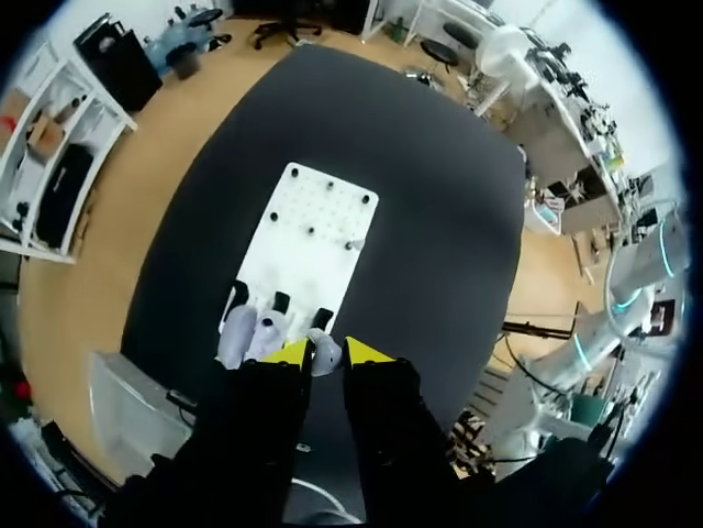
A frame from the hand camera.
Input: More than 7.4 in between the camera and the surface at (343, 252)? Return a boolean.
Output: true
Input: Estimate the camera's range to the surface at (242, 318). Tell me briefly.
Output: Approximately 5 in.
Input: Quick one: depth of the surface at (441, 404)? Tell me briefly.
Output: 13 in from the camera.
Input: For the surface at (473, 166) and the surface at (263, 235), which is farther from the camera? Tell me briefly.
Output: the surface at (473, 166)
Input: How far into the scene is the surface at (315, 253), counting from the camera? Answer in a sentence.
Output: The camera is 14 in from the surface at (315, 253).
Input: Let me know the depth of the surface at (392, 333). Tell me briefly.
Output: Approximately 14 in.
